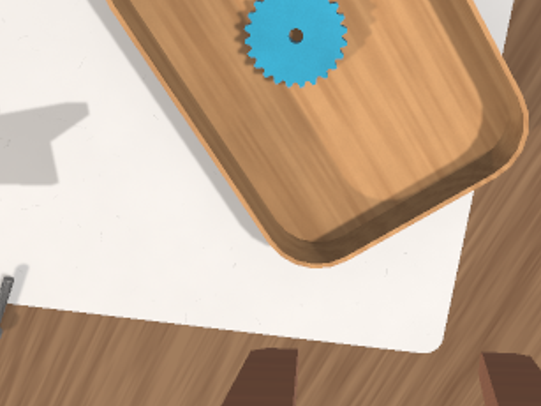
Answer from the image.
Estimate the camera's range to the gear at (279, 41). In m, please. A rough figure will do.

about 0.37 m

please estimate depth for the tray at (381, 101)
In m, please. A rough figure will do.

about 0.39 m

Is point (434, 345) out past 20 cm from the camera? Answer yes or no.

yes

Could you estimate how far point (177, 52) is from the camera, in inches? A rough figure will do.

about 15 in

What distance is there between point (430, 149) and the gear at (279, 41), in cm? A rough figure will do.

about 10 cm

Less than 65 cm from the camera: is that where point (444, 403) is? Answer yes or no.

yes

